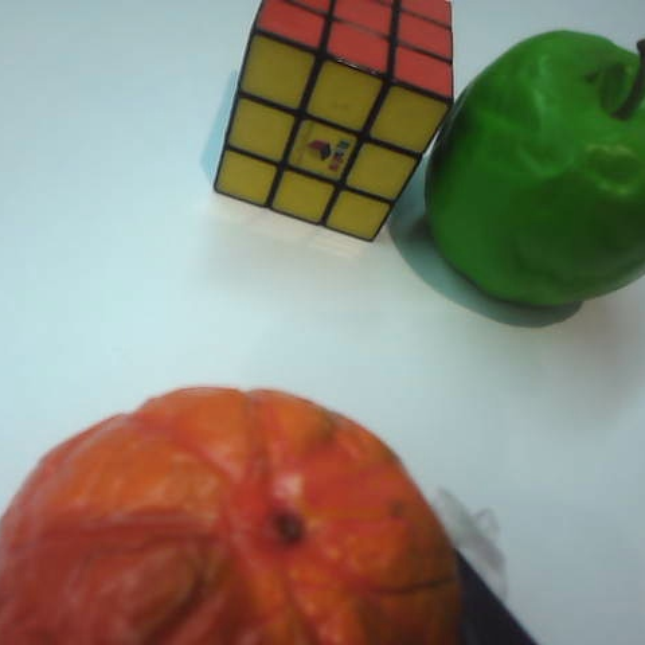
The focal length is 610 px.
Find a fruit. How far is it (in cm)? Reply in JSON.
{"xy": [563, 182], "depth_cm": 15.7}
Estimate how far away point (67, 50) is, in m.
0.217
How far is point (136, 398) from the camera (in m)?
0.151
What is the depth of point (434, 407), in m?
0.175
